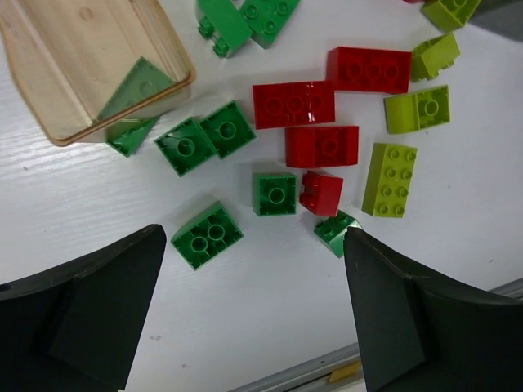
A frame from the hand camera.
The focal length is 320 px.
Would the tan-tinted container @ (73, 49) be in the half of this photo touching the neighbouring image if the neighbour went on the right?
no

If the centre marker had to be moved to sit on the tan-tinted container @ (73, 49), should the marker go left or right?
left

